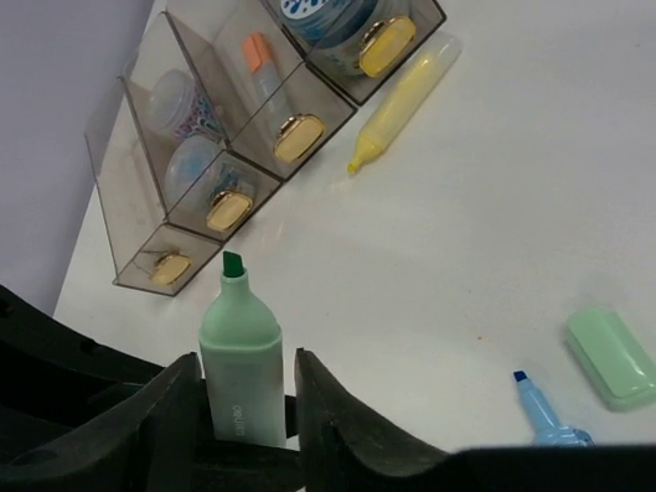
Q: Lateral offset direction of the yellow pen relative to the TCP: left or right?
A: right
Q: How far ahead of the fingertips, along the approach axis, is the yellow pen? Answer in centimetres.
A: 22.4 centimeters
